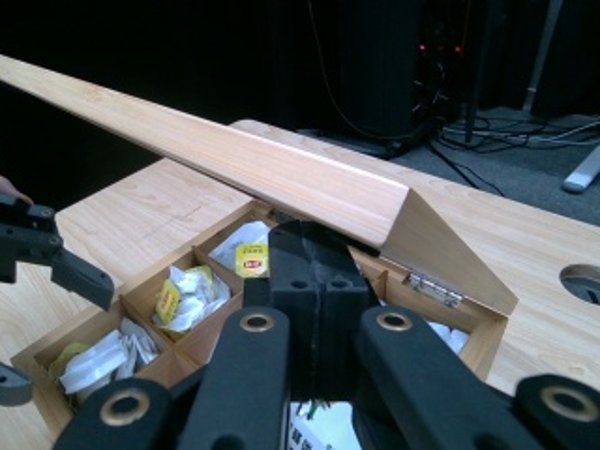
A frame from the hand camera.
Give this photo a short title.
Gripper over a wooden tea box
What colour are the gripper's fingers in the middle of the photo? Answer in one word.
Black
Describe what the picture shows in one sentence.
A black robot gripper reaches over an open wooden box with compartments holding small packets, on a light wooden table.
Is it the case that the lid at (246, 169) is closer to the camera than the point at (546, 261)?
Yep.
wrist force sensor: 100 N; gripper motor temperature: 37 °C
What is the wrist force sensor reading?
100 N
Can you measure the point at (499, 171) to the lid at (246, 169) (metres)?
1.81 m
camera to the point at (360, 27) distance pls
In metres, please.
It's roughly 1.54 m from the lens.
